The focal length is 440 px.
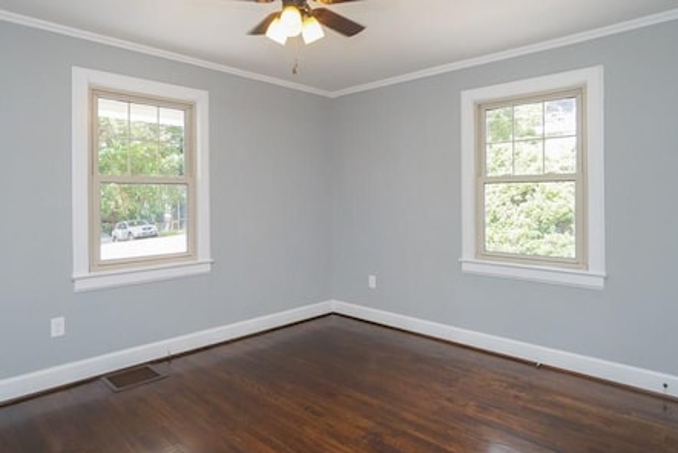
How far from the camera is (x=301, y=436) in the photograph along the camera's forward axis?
258 centimetres

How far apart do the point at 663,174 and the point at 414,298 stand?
2.28m

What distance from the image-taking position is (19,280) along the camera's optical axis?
2925 millimetres

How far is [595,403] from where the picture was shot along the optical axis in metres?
3.05

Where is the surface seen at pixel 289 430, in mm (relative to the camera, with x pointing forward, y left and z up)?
(2648, 298, -1186)

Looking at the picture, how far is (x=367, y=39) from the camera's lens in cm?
339

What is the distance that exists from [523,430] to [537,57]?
2.77 m

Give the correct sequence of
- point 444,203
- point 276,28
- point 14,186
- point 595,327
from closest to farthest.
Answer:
point 276,28 → point 14,186 → point 595,327 → point 444,203

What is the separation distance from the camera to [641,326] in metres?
3.25

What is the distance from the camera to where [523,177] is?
12.5ft

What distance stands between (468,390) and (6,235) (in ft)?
10.9

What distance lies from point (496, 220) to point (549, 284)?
691 mm

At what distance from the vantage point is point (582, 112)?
349 cm

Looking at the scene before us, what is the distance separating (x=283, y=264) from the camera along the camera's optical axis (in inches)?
185

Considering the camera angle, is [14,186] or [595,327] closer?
[14,186]

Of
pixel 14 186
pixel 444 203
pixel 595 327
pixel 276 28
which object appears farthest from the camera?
pixel 444 203

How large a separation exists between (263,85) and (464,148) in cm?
207

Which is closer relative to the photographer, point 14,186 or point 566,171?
point 14,186

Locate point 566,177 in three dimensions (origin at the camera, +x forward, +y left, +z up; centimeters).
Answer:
(357, -179, 40)

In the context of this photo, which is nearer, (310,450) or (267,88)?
(310,450)

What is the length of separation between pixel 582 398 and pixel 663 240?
1.20 meters

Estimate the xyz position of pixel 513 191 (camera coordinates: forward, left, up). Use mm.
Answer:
(3891, -1491, 313)

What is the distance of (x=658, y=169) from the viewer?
123 inches
